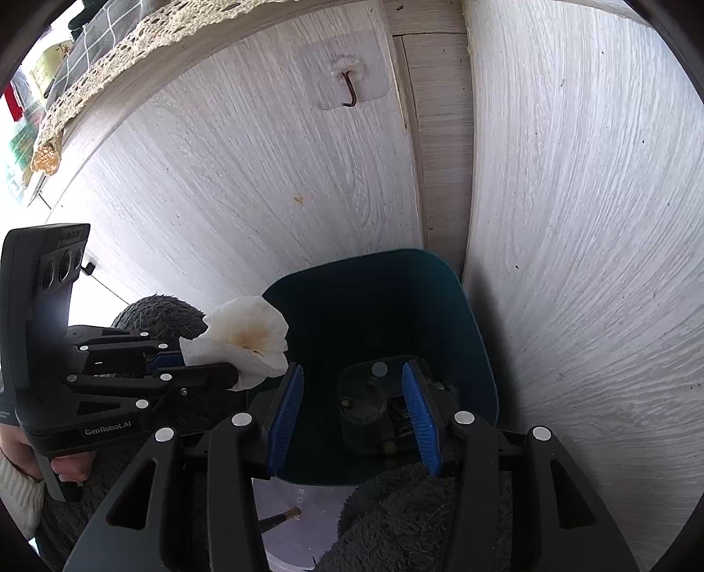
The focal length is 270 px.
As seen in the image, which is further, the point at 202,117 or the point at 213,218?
the point at 213,218

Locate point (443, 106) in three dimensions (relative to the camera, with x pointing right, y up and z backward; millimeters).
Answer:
(75, 154, -171)

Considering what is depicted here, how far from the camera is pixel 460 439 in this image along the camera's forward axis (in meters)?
0.067

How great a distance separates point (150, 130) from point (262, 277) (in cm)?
23.3

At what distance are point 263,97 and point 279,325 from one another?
6.58 inches

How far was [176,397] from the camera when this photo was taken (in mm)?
118

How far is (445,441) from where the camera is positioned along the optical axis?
0.068m

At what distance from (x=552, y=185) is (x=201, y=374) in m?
0.221

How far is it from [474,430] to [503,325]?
0.194 metres

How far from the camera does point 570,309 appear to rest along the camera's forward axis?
0.113 m

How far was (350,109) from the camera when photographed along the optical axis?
0.168m

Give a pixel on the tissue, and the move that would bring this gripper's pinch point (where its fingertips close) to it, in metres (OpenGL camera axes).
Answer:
[247, 339], offset (-0.064, 0.010, -0.023)

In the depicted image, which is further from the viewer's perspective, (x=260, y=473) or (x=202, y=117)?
(x=202, y=117)

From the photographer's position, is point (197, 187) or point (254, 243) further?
point (254, 243)

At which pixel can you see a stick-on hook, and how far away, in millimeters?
[350,88], 151 millimeters

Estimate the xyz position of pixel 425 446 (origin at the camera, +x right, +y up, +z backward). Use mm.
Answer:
(24, -49, -75)

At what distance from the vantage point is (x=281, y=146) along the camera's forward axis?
0.630 feet

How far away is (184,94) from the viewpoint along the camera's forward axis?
0.135 metres

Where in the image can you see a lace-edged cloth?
(110, 57)

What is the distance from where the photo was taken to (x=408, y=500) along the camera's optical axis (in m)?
0.109
